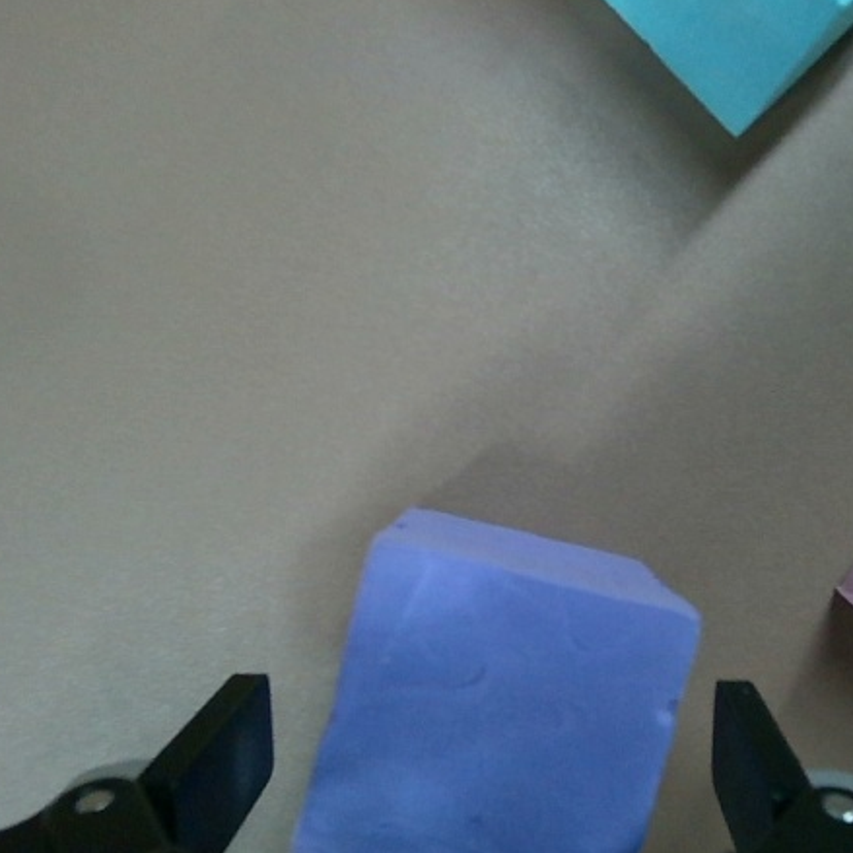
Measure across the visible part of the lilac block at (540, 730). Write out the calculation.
Physical size ≈ 5.8 cm
Endpoints: (340, 678), (664, 762)
Size in pixels = √((664 - 340)² + (762 - 678)²) = 335 px
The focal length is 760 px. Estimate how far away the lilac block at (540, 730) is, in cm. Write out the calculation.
Distance = focal length × physical size / size in pixels = 760 × 5.8 / 335 = 13.2 cm
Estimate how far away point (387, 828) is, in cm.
12.7
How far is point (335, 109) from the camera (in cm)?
18.7
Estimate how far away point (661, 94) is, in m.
0.193
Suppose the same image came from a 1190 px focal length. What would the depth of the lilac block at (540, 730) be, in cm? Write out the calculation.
Distance = focal length × physical size / size in pixels = 1190 × 5.8 / 335 = 20.6 cm
